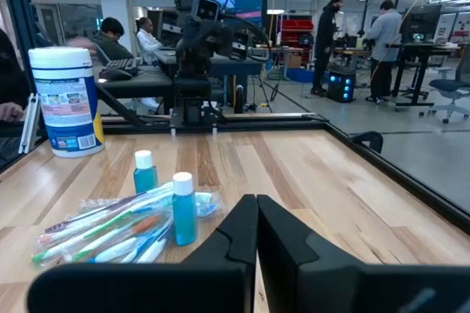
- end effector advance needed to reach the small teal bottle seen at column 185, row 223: 200 mm
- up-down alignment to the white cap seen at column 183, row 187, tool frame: 90 mm down
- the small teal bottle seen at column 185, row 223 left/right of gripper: left
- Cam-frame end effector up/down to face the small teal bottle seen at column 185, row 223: down
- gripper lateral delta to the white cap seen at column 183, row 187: 64 mm to the left
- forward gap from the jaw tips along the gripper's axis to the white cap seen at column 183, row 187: 198 mm
